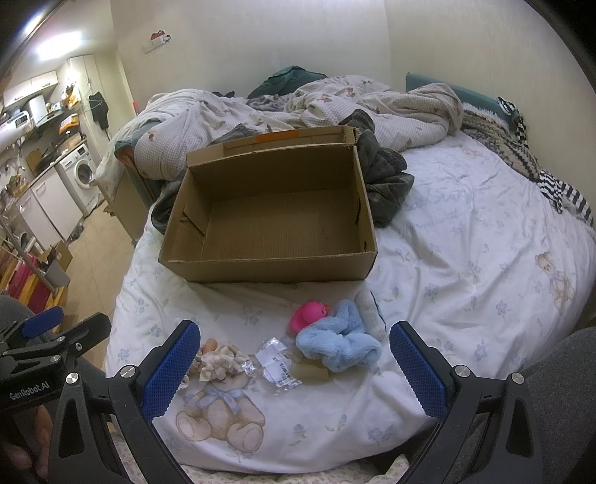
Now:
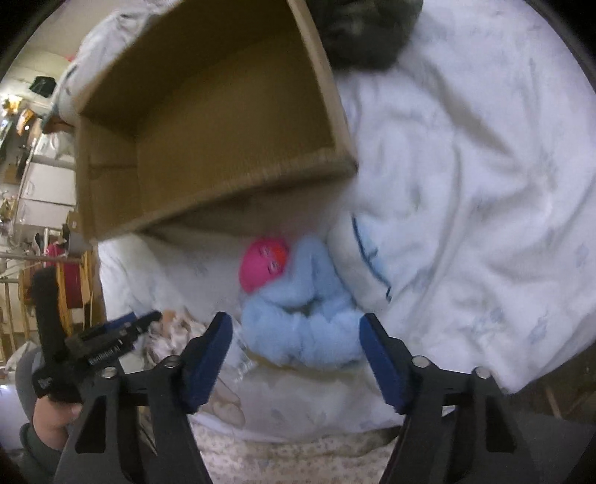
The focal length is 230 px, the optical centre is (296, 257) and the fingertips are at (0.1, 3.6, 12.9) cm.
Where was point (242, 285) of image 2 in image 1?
[296, 325]
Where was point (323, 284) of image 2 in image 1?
[352, 320]
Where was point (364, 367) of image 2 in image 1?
[377, 377]
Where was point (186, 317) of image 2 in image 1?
[232, 347]
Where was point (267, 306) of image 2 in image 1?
[318, 330]
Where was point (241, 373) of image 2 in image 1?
[279, 388]
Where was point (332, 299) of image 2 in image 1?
[356, 329]
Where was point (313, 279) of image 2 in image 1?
[348, 317]
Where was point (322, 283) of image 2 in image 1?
[352, 320]
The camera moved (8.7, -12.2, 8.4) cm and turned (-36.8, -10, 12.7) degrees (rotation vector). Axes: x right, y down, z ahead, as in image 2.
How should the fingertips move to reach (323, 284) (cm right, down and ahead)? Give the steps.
In image 1: (352, 320)
Lens distortion: small
Corrected for the turn = (352, 320) rotated by (36.8, 10, -12.7) degrees = (399, 145)
Parallax in y = 145 - 284 = -139 px
Pixels from centre = 145 - 257 = -112 px
Depth = (focal length × move down - pixels from centre × move ahead) / parallax = (230 × (-12.2) - (-112) × 8.4) / (-139) = (-2806 - (-940.8)) / (-139) = -1865.2 / (-139) = 13.4 cm
Right of the camera = (x - centre x) × depth / focal length = (323 - 296) × 13.4 / 230 = 1.6 cm
Down from the camera = (y - centre y) × depth / focal length = (284 - 257) × 13.4 / 230 = 1.6 cm
From the fingertips = (right, down, depth) - fingertips = (1.6, 1.6, 13.4) - (0.1, 3.6, 12.9) = (1.5, -2.0, 0.5) cm
Between the fingers? no
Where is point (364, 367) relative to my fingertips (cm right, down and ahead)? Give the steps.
In image 1: (377, 377)
Lens distortion: large, but it has little effect on this depth
Corrected for the turn = (377, 377) rotated by (36.8, 10, -12.7) degrees = (425, 198)
Parallax in y = 198 - 367 = -169 px
Pixels from centre = 198 - 257 = -59 px
Depth = (focal length × move down - pixels from centre × move ahead) / parallax = (230 × (-12.2) - (-59) × 8.4) / (-169) = (-2806 - (-495.6)) / (-169) = -2310.4 / (-169) = 13.7 cm
Right of the camera ≈ 4.6 cm
Down from the camera ≈ 7.4 cm
From the fingertips = (right, down, depth) - fingertips = (4.6, 7.4, 13.7) - (0.1, 3.6, 12.9) = (4.5, 3.8, 0.8) cm
Between the fingers? no
